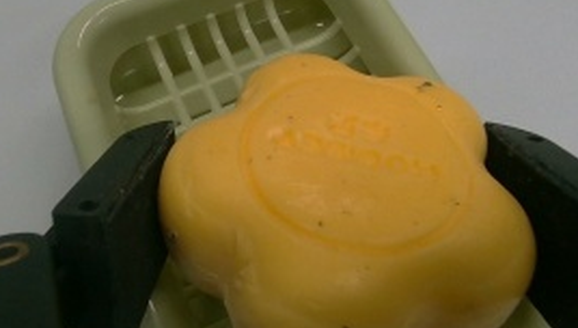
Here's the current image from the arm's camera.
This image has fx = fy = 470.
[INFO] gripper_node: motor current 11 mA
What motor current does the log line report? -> The log line reports a motor current of 11 mA.
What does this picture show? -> A gripper's two dark fingers are on either side of a yellow-orange, flower-shaped bar of soap, with a pale green slatted soap dish beneath it on a light surface.
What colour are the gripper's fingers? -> The gripper's fingers are black.
What's the z-distance of the spot at pixel [240, 46] from the camera? -> Roughly 134 mm
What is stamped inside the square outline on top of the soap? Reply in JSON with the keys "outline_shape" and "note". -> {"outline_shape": "round", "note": "The outline on the soap is round, not square, and the faint raised lettering inside it is hard to read."}
